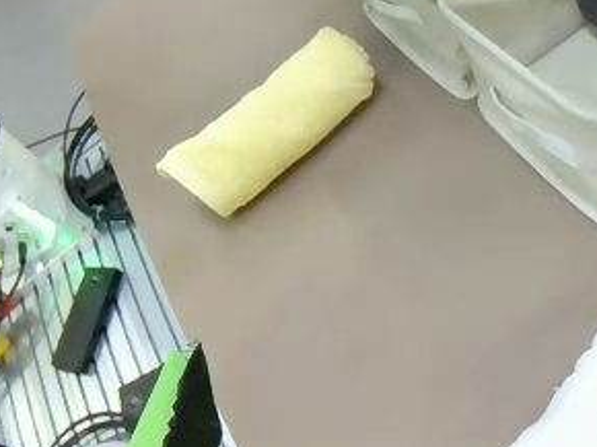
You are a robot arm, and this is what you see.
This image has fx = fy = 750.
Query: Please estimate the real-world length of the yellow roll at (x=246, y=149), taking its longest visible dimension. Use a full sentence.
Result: Taking its longest dimension, the yellow roll at (x=246, y=149) measures about 217 mm.
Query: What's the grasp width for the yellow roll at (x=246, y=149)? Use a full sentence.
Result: The real width of the yellow roll at (x=246, y=149) is roughly 84 mm.
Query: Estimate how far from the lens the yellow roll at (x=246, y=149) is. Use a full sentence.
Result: The distance between the lens and the yellow roll at (x=246, y=149) is 701 mm.
